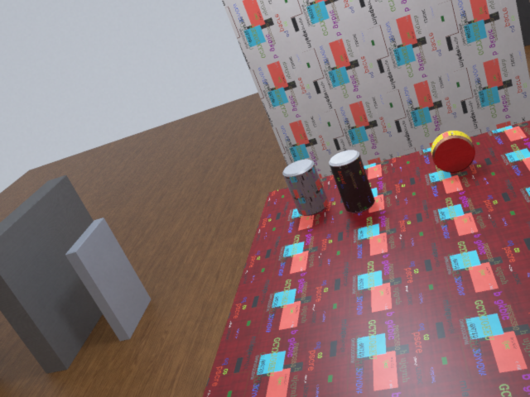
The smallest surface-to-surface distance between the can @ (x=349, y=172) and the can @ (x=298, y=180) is 50 mm.
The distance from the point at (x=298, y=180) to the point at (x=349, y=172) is 125 mm.
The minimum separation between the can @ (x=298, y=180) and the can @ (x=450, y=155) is 243 mm.
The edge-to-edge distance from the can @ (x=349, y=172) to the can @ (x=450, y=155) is 141 mm.
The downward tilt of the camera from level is 23°.
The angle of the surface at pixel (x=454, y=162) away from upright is 0°.
